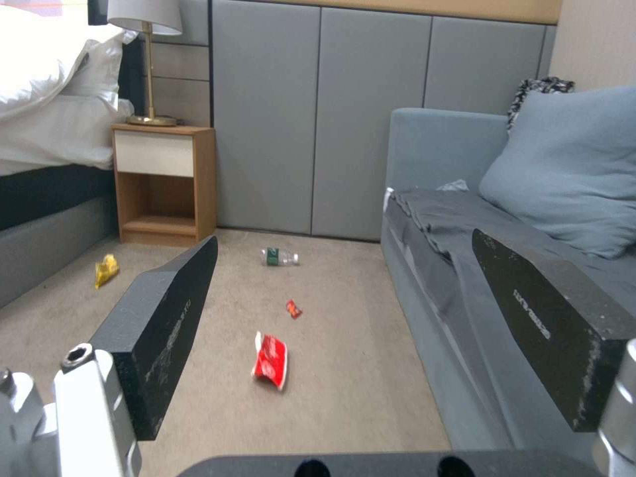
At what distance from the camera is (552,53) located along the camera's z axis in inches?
58.97

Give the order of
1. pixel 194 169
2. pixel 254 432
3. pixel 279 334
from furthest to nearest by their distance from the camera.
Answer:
1. pixel 194 169
2. pixel 279 334
3. pixel 254 432

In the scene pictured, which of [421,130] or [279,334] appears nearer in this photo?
[279,334]

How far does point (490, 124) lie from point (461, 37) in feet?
1.099

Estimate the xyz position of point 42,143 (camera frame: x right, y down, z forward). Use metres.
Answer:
(-0.830, -0.208, 0.939)

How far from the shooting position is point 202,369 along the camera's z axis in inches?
32.55

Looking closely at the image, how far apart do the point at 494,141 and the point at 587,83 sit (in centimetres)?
35.8

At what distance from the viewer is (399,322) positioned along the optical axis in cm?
111.7

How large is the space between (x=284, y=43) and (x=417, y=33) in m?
0.619

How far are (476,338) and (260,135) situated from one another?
1318mm

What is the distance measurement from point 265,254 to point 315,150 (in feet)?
1.608

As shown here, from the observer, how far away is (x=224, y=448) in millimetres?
652

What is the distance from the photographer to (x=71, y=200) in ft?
4.423

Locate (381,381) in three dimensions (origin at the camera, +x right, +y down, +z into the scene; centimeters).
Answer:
(16.1, 29.1, 86.2)

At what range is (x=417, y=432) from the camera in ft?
2.380

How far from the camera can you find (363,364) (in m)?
0.912

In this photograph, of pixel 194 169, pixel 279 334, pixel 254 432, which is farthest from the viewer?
pixel 194 169

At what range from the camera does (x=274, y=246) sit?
156.7cm

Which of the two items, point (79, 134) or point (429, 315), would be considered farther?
point (79, 134)

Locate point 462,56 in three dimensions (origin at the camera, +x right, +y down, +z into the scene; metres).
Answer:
(0.661, -0.637, 1.503)

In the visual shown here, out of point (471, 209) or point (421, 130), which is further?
point (421, 130)

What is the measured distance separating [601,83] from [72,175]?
2.145 metres

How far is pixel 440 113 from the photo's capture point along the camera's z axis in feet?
4.784
